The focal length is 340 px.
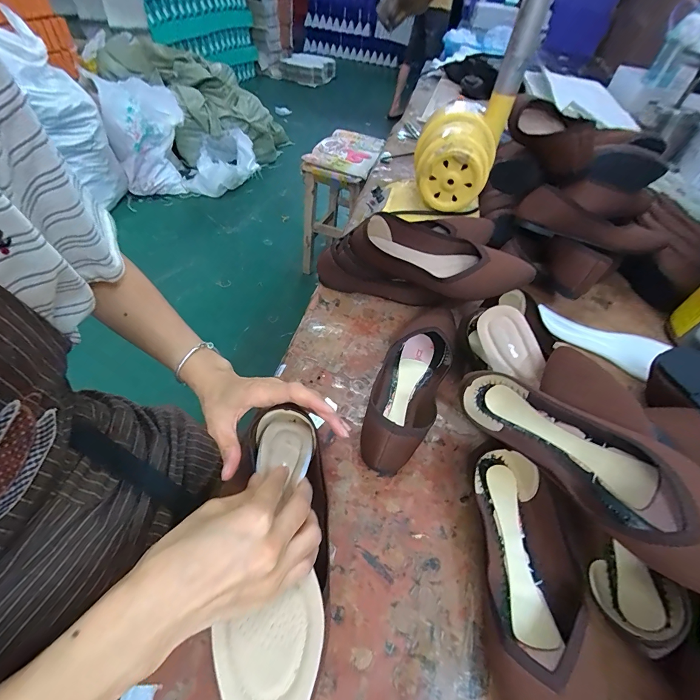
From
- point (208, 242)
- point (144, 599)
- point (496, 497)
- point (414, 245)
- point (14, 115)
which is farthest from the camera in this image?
point (208, 242)

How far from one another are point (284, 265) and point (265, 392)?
1519 millimetres

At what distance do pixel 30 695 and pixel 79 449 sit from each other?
0.190 meters

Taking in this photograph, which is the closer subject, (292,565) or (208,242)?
(292,565)

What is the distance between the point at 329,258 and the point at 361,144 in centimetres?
115.2

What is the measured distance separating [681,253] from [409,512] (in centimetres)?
64.7

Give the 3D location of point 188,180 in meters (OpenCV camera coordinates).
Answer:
(-0.987, -1.039, 2.111)

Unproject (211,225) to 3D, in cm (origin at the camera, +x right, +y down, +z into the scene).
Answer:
(-78.3, -70.5, 194.6)

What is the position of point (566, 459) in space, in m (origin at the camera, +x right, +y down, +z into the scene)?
(0.197, 0.100, 0.313)

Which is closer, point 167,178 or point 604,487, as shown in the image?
point 604,487

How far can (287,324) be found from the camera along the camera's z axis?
58.57 inches

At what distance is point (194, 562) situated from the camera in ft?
0.701

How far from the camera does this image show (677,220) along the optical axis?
65.8 centimetres

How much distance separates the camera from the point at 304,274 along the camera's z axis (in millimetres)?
1679

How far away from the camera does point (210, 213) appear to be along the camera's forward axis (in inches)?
78.72

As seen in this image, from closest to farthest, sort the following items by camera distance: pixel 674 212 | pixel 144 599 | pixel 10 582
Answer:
pixel 144 599
pixel 10 582
pixel 674 212

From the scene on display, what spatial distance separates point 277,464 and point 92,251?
25.8 cm

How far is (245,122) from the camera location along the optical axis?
225.1cm

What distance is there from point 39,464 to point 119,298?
17.3 centimetres

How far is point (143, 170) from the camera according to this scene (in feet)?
6.317

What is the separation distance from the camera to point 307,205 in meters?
1.475

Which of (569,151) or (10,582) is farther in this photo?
(569,151)

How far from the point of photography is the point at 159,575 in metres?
0.208
